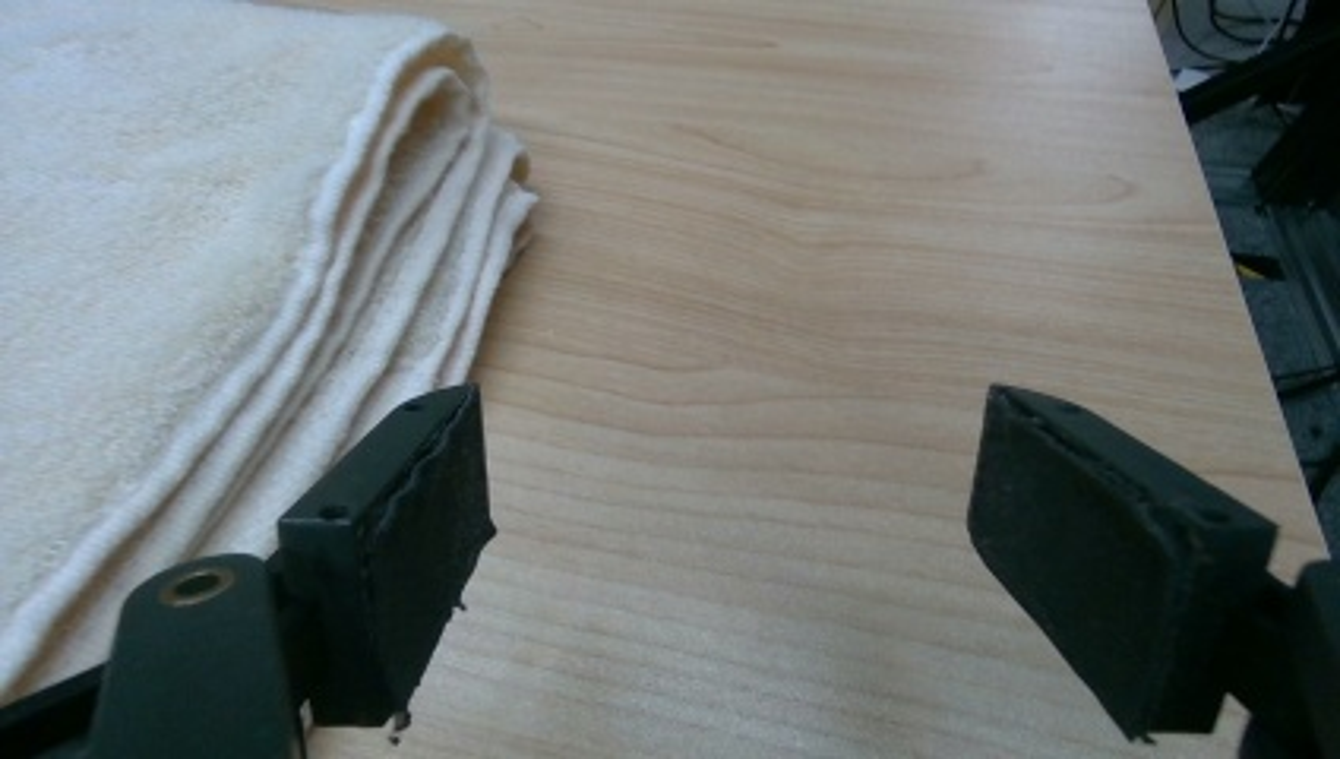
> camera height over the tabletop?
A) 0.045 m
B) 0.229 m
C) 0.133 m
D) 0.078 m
C
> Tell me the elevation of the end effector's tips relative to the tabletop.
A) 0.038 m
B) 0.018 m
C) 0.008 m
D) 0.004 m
A
